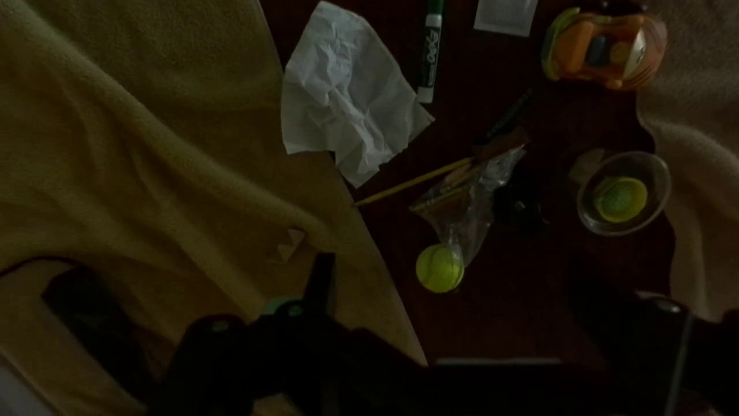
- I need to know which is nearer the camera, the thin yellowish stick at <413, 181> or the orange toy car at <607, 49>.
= orange toy car
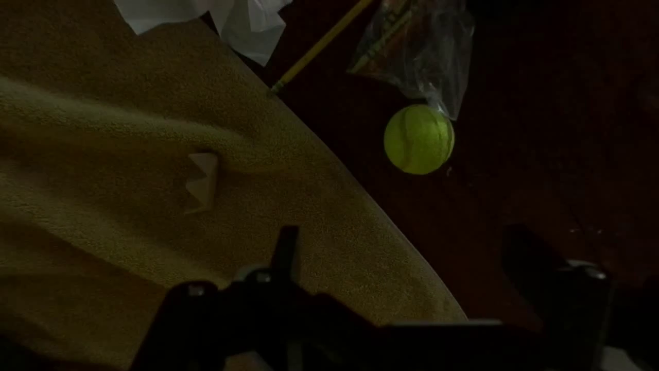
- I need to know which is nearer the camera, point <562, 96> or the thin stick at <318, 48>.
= thin stick at <318, 48>
